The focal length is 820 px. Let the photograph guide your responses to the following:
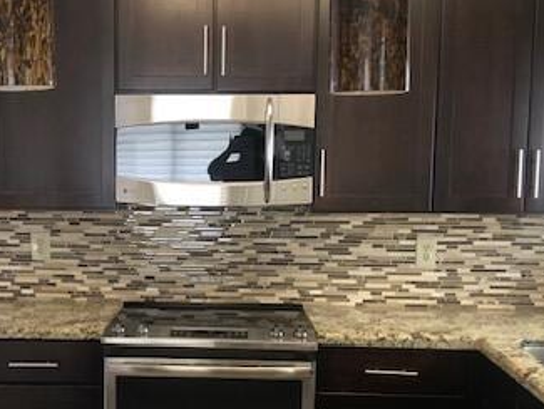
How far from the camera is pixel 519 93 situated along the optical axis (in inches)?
123

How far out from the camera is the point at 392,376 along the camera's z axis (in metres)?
2.90

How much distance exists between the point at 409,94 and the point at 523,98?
0.41 metres

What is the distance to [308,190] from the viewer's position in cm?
308

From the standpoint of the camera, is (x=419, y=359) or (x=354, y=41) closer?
(x=354, y=41)

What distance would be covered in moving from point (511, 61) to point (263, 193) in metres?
1.01

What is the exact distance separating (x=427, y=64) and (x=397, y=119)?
0.72ft

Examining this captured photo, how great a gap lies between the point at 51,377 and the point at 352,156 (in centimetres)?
137

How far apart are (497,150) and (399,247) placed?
0.56m

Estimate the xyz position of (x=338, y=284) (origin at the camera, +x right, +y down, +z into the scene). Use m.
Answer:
(0.27, 0.33, 3.43)

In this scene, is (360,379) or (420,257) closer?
(360,379)

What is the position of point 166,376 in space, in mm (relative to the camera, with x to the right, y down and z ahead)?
(-369, 602, 2829)

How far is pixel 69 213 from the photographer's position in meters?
3.35

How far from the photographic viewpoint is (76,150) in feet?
10.1

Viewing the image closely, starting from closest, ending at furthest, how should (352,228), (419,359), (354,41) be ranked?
(354,41) → (419,359) → (352,228)

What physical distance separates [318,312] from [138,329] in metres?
0.76

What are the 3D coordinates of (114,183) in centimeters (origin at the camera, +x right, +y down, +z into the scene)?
(-59, -8, 307)

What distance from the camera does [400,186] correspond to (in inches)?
123

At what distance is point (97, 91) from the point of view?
3.06 metres

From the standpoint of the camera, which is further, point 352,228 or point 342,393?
point 352,228

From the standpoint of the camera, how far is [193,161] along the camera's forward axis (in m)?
3.02

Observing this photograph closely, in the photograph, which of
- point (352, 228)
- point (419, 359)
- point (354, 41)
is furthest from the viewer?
point (352, 228)

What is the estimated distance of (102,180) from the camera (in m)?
3.07
